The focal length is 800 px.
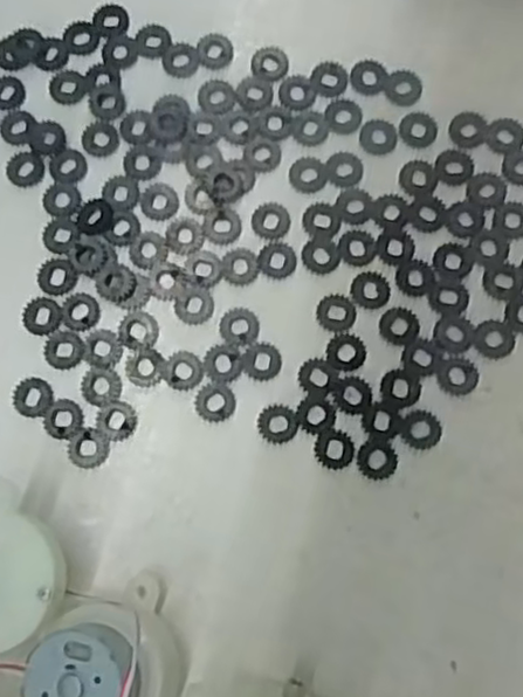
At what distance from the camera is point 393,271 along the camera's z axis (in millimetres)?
222

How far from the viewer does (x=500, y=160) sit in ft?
0.748

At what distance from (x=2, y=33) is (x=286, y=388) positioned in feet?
0.438

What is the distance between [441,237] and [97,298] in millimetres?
96

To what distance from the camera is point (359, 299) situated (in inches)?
8.69

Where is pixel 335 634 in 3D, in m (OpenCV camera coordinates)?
(0.018, 0.072, 0.204)

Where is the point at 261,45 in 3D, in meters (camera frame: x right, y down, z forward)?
(0.000, -0.089, 0.234)

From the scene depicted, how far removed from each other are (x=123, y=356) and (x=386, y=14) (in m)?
0.127

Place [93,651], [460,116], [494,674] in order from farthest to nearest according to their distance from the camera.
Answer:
[460,116] > [494,674] > [93,651]

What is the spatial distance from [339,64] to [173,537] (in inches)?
5.55

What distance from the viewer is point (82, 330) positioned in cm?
21.6

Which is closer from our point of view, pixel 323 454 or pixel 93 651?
pixel 93 651

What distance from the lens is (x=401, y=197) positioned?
226 mm

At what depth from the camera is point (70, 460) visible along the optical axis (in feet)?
0.686

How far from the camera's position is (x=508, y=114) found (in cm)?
23.0

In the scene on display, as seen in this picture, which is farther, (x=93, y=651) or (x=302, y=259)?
(x=302, y=259)

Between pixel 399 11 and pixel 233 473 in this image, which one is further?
pixel 399 11

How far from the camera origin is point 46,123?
226mm

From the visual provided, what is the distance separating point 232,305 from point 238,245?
17mm

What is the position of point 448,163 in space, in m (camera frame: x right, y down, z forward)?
(0.053, -0.052, 0.228)

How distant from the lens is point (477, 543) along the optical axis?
0.208 m

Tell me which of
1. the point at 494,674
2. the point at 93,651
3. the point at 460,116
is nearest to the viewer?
the point at 93,651

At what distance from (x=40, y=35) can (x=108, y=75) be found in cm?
2.4
